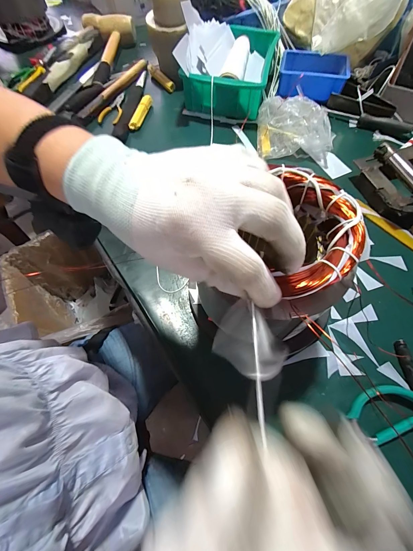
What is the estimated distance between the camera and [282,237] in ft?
0.457

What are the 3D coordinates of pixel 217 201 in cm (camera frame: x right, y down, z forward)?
(0.6, -4.0, 13.5)

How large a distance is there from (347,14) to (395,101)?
19.8cm

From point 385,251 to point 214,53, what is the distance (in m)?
0.517

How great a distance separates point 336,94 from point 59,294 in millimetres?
1072

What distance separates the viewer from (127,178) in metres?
0.164

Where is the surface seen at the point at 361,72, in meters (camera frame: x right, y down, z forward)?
(0.349, -0.458, 0.557)

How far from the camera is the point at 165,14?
51.0cm

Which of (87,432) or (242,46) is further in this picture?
(242,46)

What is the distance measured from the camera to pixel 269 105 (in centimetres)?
49.3

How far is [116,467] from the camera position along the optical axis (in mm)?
277

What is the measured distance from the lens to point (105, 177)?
169mm

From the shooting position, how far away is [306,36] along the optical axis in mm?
592

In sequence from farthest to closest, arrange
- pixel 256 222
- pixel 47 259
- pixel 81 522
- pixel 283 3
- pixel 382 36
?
pixel 47 259 > pixel 283 3 > pixel 382 36 > pixel 81 522 > pixel 256 222

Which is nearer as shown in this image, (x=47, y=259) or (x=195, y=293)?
(x=195, y=293)

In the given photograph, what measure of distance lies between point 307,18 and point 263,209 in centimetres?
76.0

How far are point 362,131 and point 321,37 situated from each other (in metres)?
0.226

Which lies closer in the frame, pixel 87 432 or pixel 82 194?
pixel 82 194

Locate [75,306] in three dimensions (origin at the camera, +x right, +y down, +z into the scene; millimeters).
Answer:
(-539, 126, 1020)

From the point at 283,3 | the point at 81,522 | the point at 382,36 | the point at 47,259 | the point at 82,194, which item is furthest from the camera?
the point at 47,259

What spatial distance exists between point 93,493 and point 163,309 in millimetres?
208

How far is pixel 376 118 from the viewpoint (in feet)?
1.668

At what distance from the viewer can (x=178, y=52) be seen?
471 millimetres
